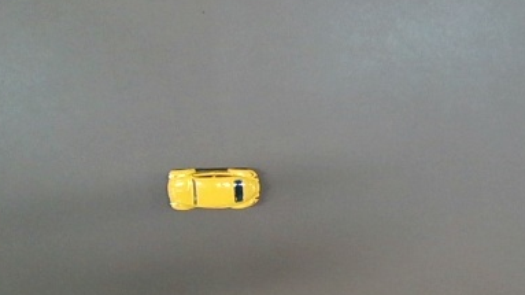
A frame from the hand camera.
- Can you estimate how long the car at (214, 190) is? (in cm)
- 10.5 centimetres
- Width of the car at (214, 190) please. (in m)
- 0.045 metres
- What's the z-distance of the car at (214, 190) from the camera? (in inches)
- 23.3 inches
